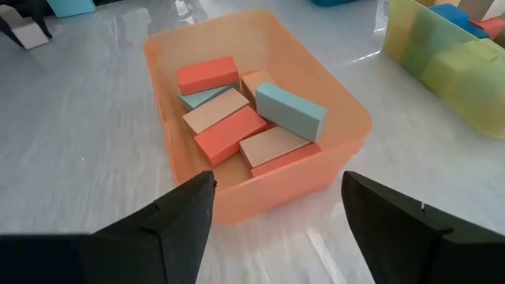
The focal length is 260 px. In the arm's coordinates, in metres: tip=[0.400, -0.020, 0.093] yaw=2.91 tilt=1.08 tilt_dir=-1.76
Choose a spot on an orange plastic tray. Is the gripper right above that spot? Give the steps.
Orange plastic tray: at (246, 35)
Going straight down, the gripper lands at: (278, 254)
Offset right in the image ≈ -0.019 m
Offset up in the image ≈ 0.203 m
Image right, in the arm's axes = (cos(yaw), sin(yaw)) = (cos(2.91), sin(2.91)) = (-0.973, 0.230)
Image up, in the arm's axes = (-sin(yaw), cos(yaw)) = (-0.230, -0.973)
Move = offset right · image right + offset up · image up = -0.019 · (-0.973, 0.230) + 0.203 · (-0.230, -0.973) = (-0.028, -0.202) m
New position = tip + move = (0.400, -0.020) + (-0.028, -0.202) = (0.372, -0.222) m
Length of the move = √((-0.028)² + (-0.202)²) = 0.204 m
Lined up (within 0.02 m)? 0.204 ≥ 0.02, so no
